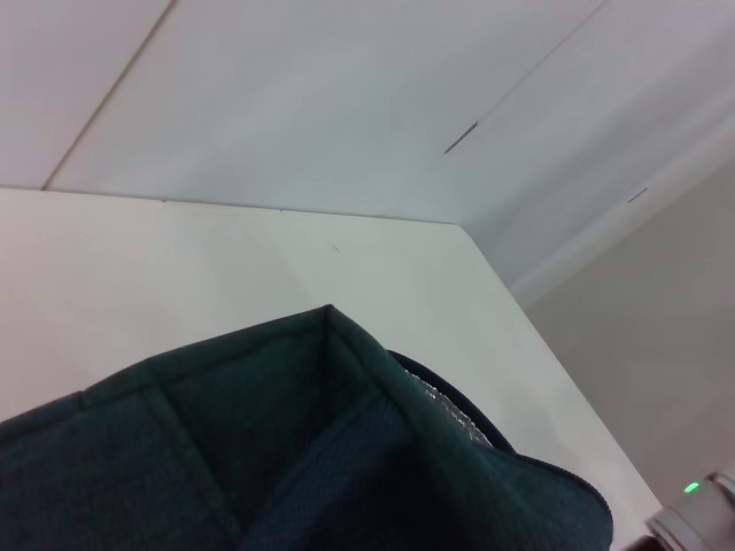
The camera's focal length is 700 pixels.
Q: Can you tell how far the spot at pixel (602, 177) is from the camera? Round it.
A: About 102 centimeters.
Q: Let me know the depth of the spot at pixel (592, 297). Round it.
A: About 148 centimeters.
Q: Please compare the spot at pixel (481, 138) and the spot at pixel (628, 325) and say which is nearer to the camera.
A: The spot at pixel (481, 138).
